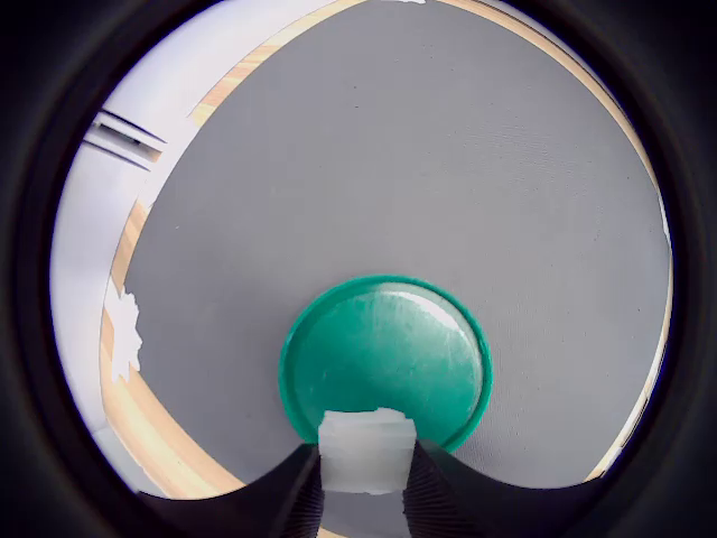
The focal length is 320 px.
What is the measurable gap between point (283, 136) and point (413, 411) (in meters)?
0.14

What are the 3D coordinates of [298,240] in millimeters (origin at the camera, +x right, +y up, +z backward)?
(-26, 16, -131)

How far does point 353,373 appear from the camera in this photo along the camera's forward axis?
0.12m

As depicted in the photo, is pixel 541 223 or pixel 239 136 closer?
pixel 541 223

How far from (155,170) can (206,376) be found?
0.459ft

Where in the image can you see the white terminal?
(368, 446)

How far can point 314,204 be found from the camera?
13.1cm

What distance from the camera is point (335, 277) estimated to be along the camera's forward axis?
12.8 cm

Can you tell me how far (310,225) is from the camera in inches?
5.16

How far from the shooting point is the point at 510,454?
0.362ft

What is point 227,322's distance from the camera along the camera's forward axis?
0.438 feet

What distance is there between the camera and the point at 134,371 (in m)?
0.14

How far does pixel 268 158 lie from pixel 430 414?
13.6 centimetres

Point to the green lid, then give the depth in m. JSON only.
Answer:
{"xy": [388, 355], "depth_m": 0.119}

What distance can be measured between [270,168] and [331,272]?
5.9 cm

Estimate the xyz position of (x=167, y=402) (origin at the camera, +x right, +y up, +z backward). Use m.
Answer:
(-0.122, -0.078, -0.139)

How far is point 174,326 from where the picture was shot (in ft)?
0.46

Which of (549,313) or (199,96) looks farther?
(199,96)
